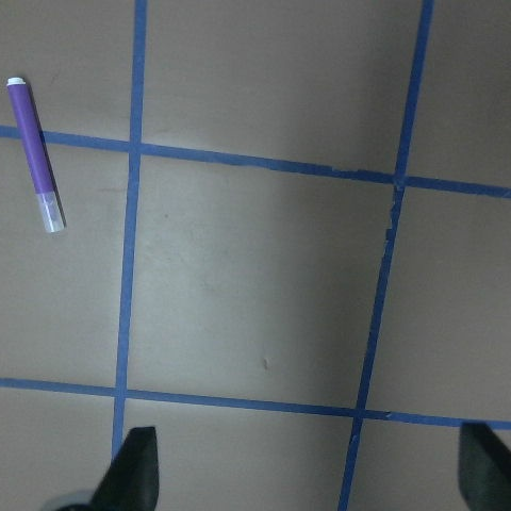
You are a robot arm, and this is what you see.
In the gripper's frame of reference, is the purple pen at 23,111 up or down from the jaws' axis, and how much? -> Up: 15.1 cm
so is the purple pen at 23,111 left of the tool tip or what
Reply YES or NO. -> YES
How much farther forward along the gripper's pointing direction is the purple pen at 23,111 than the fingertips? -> 27.5 cm
